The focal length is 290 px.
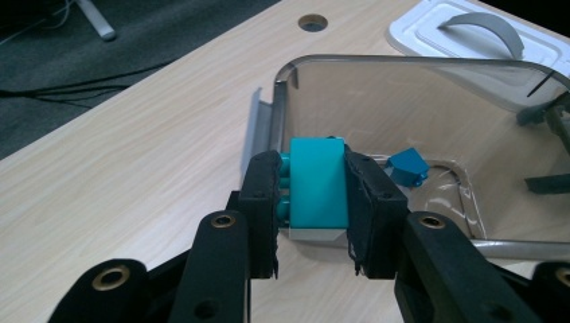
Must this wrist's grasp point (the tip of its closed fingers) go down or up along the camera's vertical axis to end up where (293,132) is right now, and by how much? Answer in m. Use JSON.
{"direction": "up", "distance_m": 0.034}

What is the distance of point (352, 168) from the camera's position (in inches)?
3.76

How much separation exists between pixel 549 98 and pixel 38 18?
212.7cm

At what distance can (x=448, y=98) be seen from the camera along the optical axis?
0.276 m

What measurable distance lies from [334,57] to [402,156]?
13.0cm

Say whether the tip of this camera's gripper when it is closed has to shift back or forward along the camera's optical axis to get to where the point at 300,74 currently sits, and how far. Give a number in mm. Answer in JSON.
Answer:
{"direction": "forward", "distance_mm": 139}

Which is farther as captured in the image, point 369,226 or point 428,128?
point 428,128

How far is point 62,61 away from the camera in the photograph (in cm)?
137.8

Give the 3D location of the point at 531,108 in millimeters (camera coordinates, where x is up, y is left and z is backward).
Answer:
(47, -221, -257)

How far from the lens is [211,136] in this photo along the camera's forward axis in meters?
0.366

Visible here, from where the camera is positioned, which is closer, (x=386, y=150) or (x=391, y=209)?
(x=391, y=209)

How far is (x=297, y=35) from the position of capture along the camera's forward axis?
0.467 m

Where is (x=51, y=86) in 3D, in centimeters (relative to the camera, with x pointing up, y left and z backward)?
(33.2, 103.8, -129.2)

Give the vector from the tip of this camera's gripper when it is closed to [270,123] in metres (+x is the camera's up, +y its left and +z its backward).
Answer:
(0.035, 0.020, -0.106)

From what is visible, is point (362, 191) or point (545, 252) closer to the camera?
point (362, 191)

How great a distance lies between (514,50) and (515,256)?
35.8cm

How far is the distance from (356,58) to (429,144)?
0.155 metres

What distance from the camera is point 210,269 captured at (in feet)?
0.186

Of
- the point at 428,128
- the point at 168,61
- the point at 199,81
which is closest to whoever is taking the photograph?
the point at 428,128

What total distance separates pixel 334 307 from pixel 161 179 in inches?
9.02

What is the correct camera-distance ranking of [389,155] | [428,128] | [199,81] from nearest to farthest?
[428,128] < [389,155] < [199,81]

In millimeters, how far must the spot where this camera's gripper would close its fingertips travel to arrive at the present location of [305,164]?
6

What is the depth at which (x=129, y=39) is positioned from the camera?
4.753ft

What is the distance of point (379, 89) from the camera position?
272mm

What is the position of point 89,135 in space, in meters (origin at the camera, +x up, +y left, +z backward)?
(0.033, 0.250, -0.373)

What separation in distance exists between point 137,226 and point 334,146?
10.60 inches

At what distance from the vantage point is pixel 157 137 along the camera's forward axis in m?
0.367
